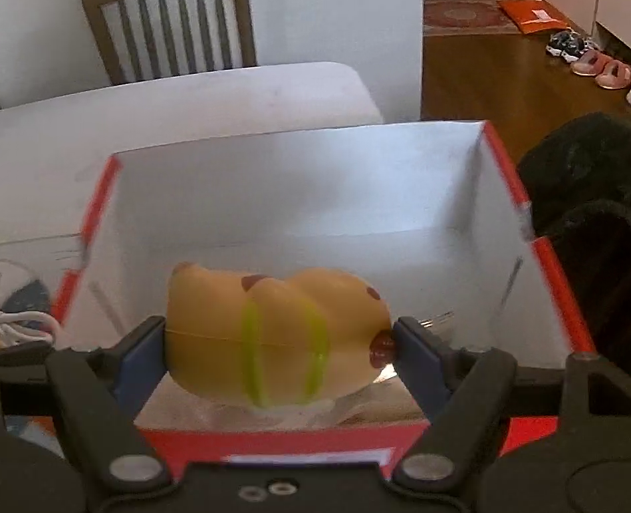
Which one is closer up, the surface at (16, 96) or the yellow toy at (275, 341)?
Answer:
the yellow toy at (275, 341)
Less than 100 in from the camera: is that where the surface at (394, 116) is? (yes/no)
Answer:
yes
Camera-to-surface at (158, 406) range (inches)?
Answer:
12.5 in
